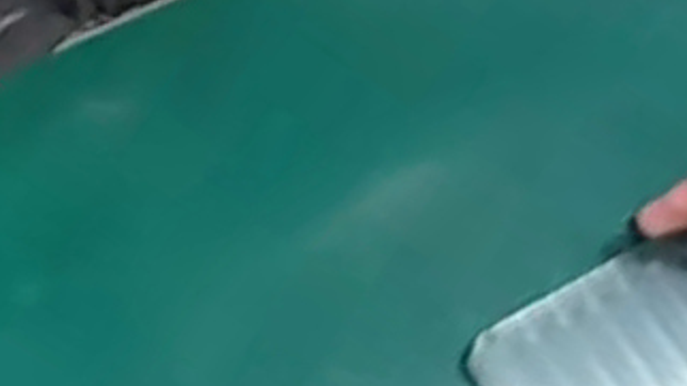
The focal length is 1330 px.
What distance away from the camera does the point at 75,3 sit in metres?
0.500

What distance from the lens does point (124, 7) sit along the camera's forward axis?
0.498 m

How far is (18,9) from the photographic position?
19.65 inches

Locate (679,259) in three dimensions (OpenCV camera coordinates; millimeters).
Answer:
(112, 22, 461)

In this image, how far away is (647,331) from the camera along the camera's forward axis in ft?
1.470

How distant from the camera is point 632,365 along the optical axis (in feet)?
1.457

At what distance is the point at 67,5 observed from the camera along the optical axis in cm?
50.0

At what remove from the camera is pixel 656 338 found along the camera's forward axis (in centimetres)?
44.7

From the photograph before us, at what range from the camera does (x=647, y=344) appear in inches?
17.60

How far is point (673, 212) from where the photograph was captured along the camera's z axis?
17.37 inches
